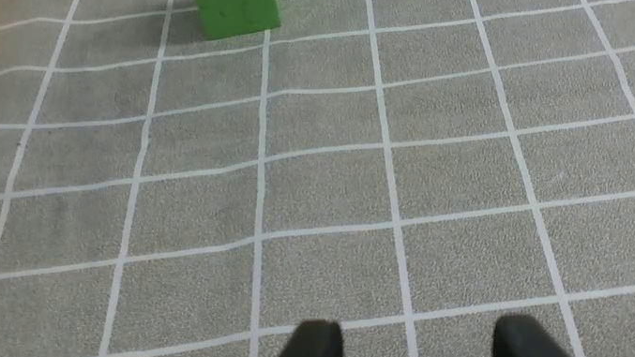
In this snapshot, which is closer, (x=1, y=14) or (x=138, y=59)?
(x=138, y=59)

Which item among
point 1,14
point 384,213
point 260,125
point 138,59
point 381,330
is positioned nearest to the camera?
point 381,330

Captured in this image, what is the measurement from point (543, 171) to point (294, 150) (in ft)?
0.316

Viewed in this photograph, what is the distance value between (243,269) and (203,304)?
18 millimetres

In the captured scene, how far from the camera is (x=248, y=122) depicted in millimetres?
353

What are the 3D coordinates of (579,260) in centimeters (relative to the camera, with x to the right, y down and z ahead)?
(8.6, 2.7, 27.6)

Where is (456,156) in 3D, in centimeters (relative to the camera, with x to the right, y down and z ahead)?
(5.3, -0.9, 32.0)

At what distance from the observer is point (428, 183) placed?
1.025ft

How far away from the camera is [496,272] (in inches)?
10.95

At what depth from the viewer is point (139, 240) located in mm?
314

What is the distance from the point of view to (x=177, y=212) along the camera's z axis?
1.057 ft

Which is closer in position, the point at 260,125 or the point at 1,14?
the point at 260,125

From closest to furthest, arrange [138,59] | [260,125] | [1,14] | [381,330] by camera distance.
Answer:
[381,330]
[260,125]
[138,59]
[1,14]

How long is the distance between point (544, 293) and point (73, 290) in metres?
0.159

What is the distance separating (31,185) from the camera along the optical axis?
345 mm

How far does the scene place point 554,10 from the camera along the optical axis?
37.9cm

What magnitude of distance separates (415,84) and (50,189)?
152mm

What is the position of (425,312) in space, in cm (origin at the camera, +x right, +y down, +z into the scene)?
(3.5, 4.3, 27.1)

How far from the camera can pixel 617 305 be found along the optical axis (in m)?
0.262

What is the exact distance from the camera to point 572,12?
14.79 inches

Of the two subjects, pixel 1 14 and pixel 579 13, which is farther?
pixel 1 14

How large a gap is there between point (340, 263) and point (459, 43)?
13.1 cm
